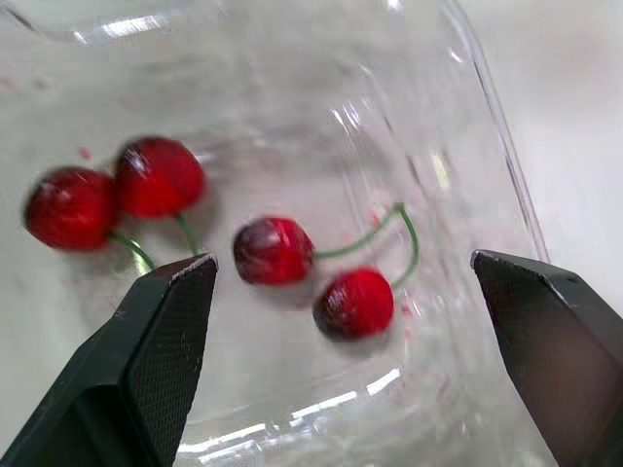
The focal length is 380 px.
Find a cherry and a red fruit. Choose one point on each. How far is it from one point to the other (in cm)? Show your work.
Cherry: at (274, 250), depth: about 14.4 cm
Red fruit: at (72, 209), depth: about 13.7 cm
Gap in the image plane: about 7.4 cm
Depth gap = 14.4 - 13.7 = 0.7 cm
Distance = sqrt(gap in the image plane^2 + depth gap^2) = sqrt(7.4^2 + 0.7^2) = 7.4 cm
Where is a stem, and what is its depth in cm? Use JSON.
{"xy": [118, 237], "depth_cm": 15.1}
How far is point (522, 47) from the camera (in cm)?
16.8
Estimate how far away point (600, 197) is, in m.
0.166
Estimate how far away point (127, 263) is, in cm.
15.1
